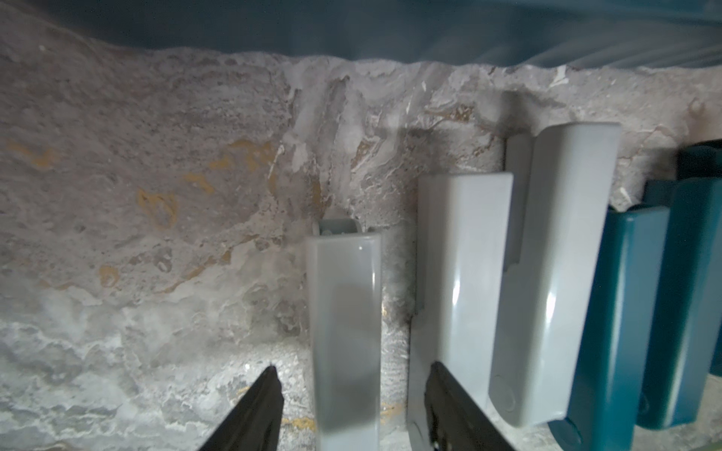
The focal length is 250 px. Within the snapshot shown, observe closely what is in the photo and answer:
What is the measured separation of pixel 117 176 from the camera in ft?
0.325

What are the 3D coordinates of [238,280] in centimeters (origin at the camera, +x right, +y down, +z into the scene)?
(-5.3, 2.2, 11.4)

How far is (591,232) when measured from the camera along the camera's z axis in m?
0.107

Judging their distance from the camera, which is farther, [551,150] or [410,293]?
[410,293]

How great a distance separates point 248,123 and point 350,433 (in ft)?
0.409

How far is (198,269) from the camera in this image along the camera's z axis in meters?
0.110

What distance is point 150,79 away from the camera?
0.096 m

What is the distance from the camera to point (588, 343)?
0.422 feet

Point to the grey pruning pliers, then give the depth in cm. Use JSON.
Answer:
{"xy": [461, 273], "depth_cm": 9.8}

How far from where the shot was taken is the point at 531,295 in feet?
0.370

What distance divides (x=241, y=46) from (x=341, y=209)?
0.235 ft

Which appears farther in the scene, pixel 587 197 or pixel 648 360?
pixel 648 360

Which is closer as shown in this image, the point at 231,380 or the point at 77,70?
the point at 77,70

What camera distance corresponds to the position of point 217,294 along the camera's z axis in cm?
11.3

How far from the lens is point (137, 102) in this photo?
0.097 meters

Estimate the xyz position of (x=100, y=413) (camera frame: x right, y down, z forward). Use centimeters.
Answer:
(-11.3, 7.6, 11.1)

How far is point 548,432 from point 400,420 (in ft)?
0.358

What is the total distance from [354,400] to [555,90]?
16.8 centimetres
